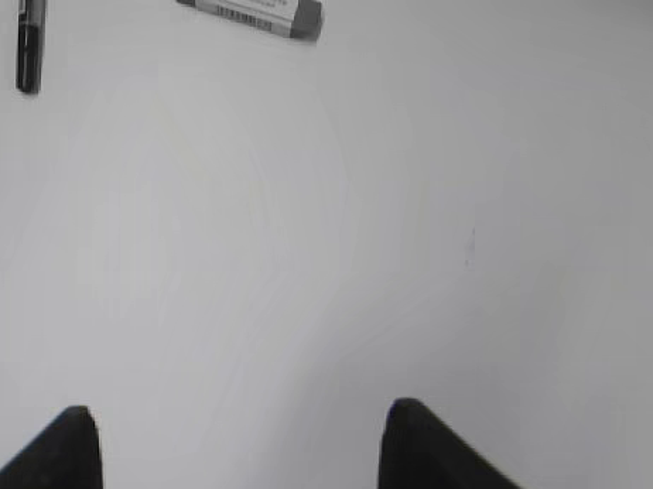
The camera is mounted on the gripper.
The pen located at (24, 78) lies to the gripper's left.
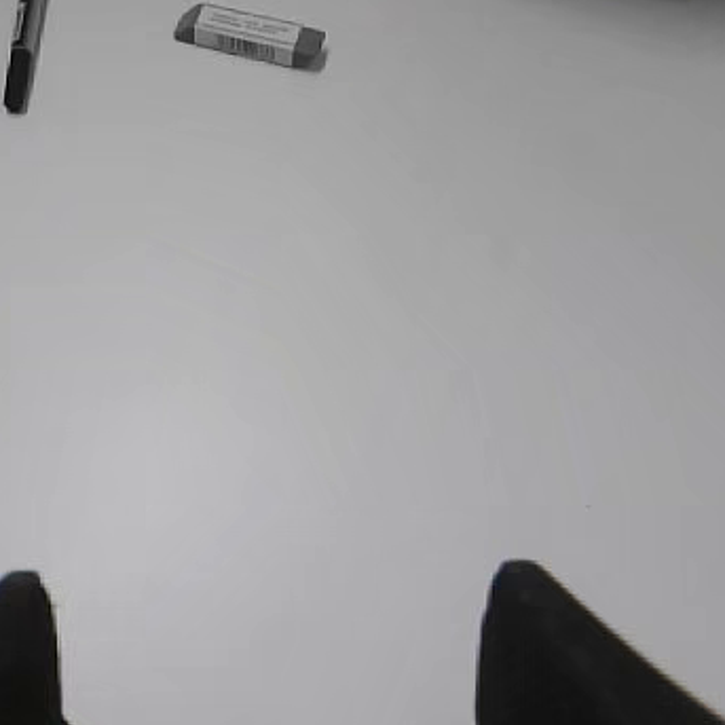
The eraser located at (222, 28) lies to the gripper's left.
